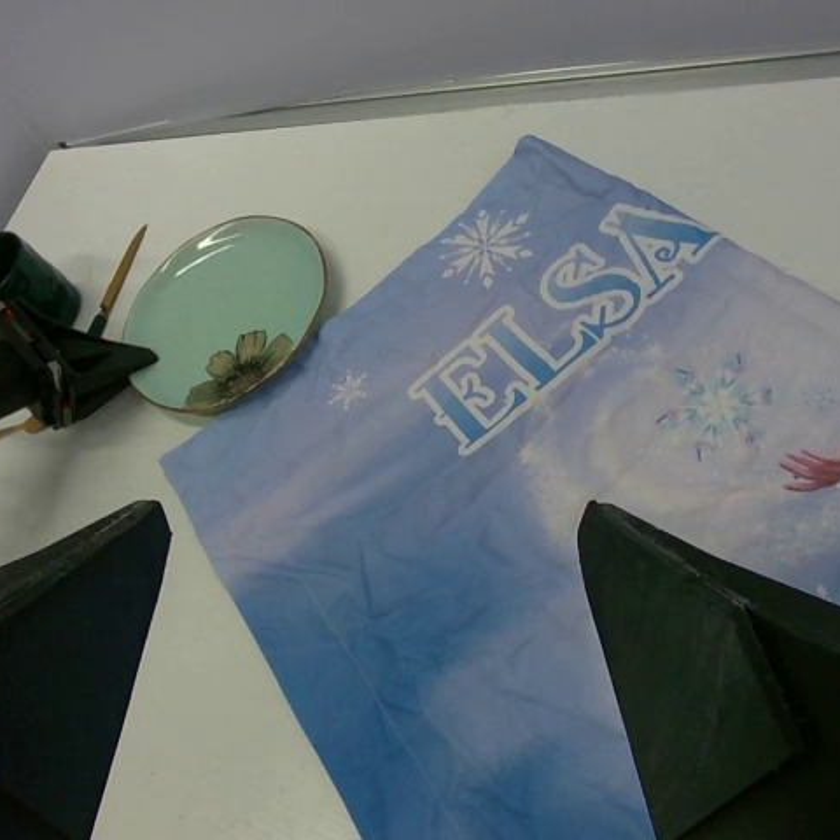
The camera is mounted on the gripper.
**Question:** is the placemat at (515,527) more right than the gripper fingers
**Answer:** yes

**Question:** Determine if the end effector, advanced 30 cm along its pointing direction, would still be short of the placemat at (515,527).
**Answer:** no

